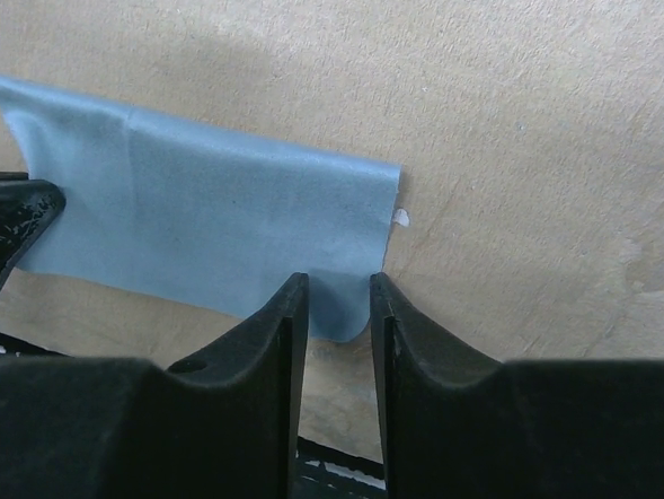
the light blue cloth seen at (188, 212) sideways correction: 5 cm to the left.
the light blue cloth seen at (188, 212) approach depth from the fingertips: 2 cm.
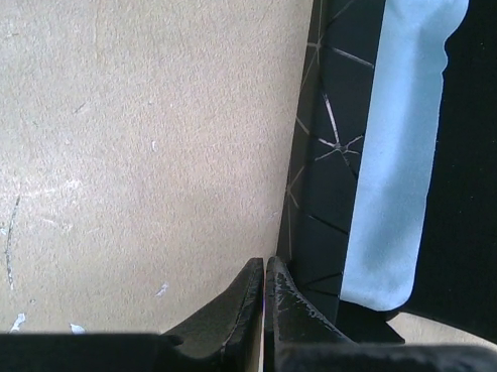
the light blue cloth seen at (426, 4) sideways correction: 6 cm to the right.
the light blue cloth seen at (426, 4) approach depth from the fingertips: 8 cm.
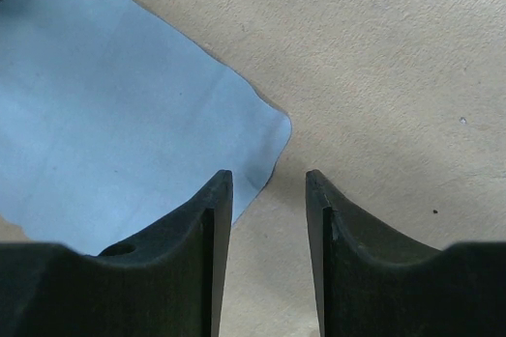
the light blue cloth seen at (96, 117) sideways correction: 8 cm to the left.
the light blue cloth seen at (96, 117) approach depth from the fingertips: 3 cm.
